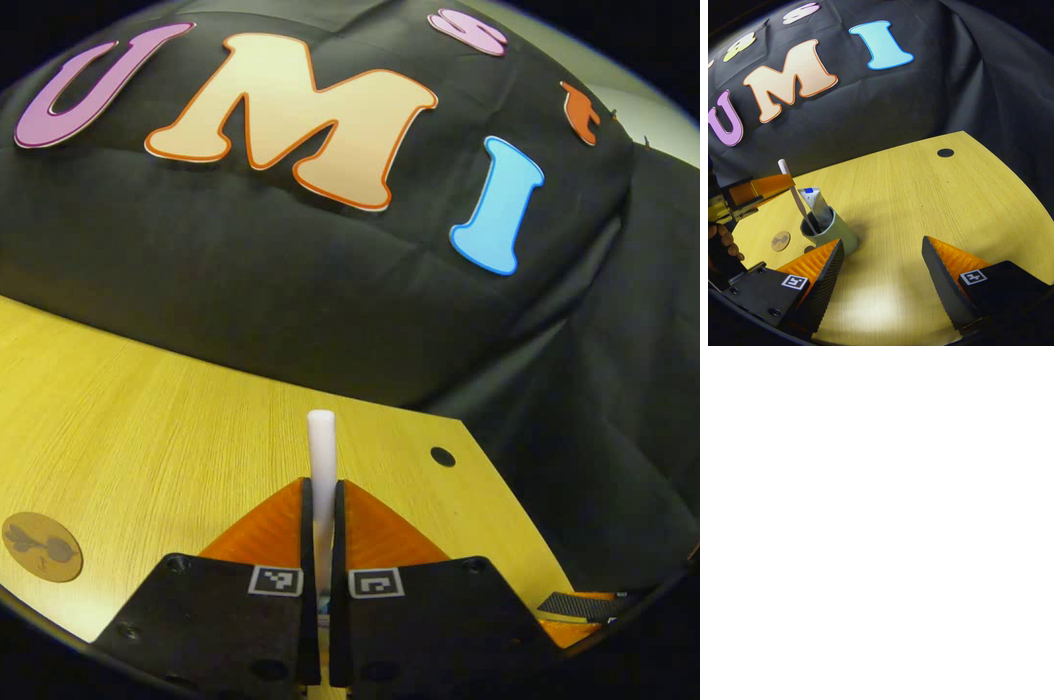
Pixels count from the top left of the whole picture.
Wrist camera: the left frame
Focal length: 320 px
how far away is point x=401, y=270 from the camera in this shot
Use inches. ~19.4 in
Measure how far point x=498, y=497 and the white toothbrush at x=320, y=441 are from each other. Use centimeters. ~54.8 cm
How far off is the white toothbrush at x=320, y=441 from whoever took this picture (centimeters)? ~12.9 cm
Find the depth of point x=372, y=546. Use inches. ~3.3 in
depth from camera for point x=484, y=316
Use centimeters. ~60.4 cm
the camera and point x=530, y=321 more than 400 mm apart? yep
